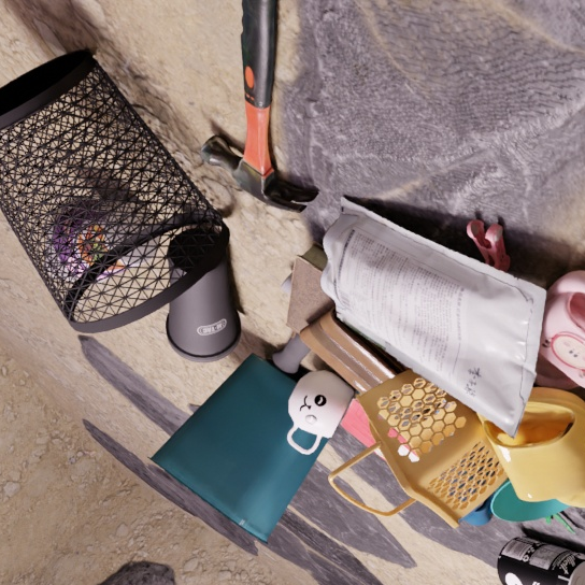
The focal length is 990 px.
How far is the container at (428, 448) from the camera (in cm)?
104.9
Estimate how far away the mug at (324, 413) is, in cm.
138.7
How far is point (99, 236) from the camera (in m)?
1.289
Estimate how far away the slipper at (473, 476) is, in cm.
127.5
